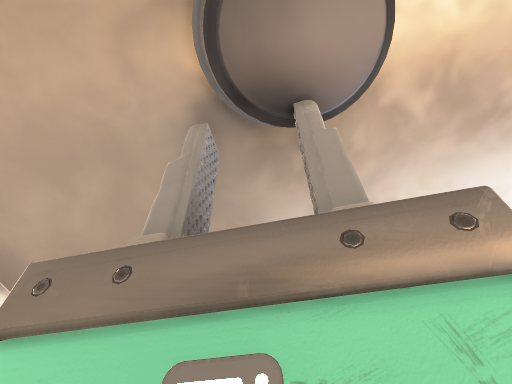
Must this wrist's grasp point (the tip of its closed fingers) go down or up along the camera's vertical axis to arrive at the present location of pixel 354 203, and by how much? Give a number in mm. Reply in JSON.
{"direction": "down", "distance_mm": 34}

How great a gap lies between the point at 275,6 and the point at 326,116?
0.177 feet

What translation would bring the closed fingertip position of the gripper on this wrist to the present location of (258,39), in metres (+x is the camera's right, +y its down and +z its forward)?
(0.002, -0.034, -0.022)

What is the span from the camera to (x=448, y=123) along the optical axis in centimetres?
20.4

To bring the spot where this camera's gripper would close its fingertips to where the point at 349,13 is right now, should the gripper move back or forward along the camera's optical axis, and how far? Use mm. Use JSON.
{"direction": "back", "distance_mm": 26}

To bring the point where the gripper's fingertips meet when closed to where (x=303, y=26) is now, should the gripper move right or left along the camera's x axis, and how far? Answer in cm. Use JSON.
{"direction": "right", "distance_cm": 2.1}

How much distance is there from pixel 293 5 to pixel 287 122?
50 millimetres

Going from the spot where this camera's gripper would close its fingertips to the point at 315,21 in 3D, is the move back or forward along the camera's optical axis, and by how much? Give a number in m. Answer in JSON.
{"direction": "back", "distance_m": 0.025}

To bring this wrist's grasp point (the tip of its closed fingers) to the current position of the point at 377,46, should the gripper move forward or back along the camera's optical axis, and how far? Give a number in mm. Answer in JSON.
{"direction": "back", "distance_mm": 19}

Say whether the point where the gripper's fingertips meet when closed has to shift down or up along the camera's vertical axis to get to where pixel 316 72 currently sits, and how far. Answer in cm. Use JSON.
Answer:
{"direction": "up", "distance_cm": 2.3}

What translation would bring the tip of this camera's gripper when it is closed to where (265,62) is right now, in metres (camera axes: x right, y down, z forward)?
(0.005, -0.027, -0.017)

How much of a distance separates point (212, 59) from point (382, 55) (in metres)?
0.08

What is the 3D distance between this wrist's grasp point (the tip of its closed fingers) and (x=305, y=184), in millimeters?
88

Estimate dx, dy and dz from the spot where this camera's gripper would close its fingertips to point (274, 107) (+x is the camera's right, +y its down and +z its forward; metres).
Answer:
(0.010, -0.009, -0.007)

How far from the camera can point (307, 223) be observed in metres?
0.07

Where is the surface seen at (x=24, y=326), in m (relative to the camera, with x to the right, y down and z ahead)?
(-0.048, 0.028, 0.063)

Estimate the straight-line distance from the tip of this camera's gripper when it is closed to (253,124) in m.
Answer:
0.05

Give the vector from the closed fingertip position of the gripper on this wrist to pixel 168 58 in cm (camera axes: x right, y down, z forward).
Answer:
(-5.1, -4.9, 2.9)

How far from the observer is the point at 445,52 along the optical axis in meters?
0.18

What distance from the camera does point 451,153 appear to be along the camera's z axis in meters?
0.22
